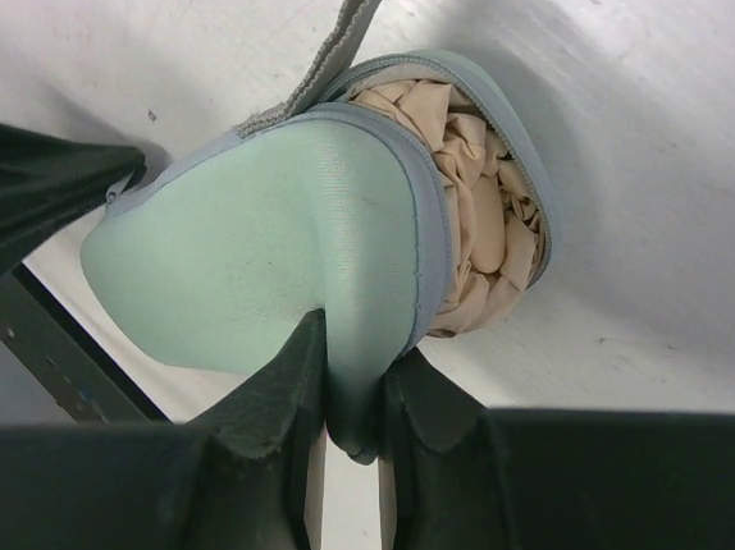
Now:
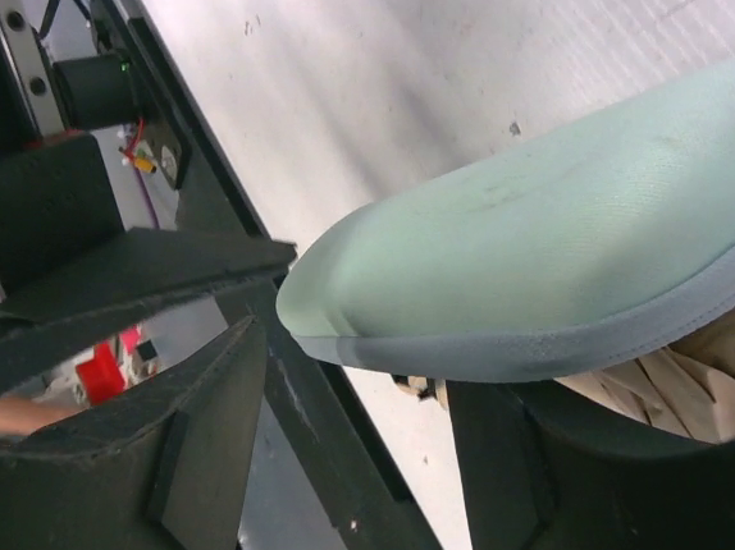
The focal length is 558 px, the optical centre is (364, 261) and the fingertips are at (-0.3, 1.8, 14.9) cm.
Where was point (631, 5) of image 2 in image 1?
out of view
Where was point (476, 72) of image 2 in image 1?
[110, 69]
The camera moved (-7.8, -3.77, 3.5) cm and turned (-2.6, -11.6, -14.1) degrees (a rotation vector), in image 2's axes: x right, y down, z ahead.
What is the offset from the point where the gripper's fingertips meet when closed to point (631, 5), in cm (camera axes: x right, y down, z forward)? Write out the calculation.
In image 1: out of view, so can't triangulate
Depth ~ 15.8 cm
Right of the camera = (x - centre x) * depth / focal length = (631 - 364) * 15.8 / 558 = 7.6 cm
Down from the camera = (y - centre y) * depth / focal length = (5 - 261) * 15.8 / 558 = -7.2 cm
Offset = (right, down, depth) - fingertips = (7.6, -7.2, 15.8) - (-0.3, 1.8, 14.9) = (7.9, -9.0, 0.9) cm
Between the fingers? no
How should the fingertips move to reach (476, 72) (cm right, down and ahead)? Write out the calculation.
In image 1: (110, 69)
Lens distortion: small
Without the rotation = (110, 69) rotated by (2.6, 11.6, 14.1) degrees = (286, 12)
Parallax in x = 286 - 476 = -190 px
Pixels from centre = 286 - 364 = -78 px
Depth = (focal length * move right - pixels from centre * move ahead) / parallax = (558 * (-7.8) - (-78) * 3.5) / (-190) = (-4352.4 - (-273)) / (-190) = -4079.4 / (-190) = 21.5 cm
Right of the camera = (x - centre x) * depth / focal length = (476 - 364) * 21.5 / 558 = 4.3 cm
Down from the camera = (y - centre y) * depth / focal length = (72 - 261) * 21.5 / 558 = -7.3 cm
Offset = (right, down, depth) - fingertips = (4.3, -7.3, 21.5) - (-0.3, 1.8, 14.9) = (4.6, -9.1, 6.6) cm
Between the fingers? no
